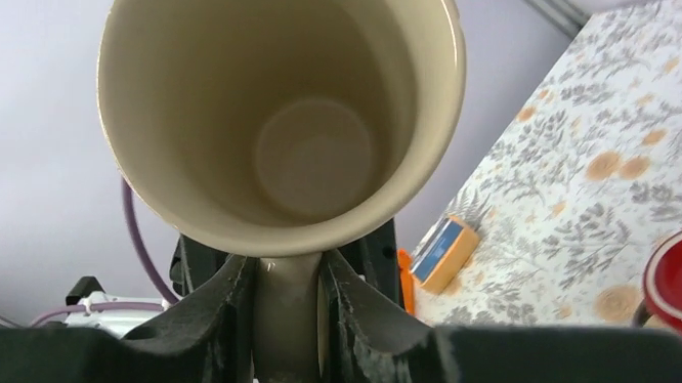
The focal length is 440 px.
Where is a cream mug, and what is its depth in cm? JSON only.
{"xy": [284, 68], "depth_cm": 16.2}
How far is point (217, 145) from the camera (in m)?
0.158
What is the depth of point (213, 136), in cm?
15.6
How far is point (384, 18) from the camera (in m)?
0.130
